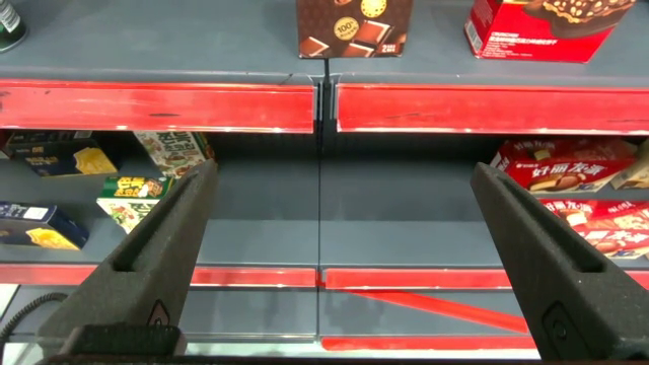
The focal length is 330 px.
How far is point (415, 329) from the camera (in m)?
0.907
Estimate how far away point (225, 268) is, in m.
0.606
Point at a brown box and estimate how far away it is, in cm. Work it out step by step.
Position in the image: (348, 28)
Opposite edges: (298, 28), (407, 28)
Apparent size = 407 - 298 = 109 px
Actual size ≈ 9.1 cm
Distance = focal length × actual size / apparent size = 330 × 9.1 / 109 = 27.6 cm
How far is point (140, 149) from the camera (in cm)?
73.0
